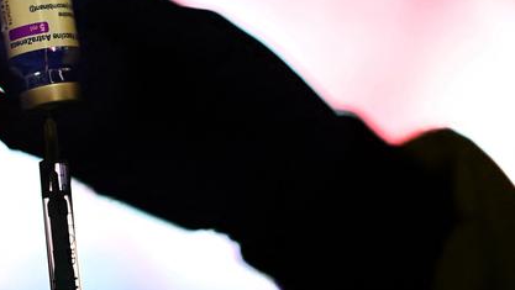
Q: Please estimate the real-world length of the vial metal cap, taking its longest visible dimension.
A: approximately 2.0 cm
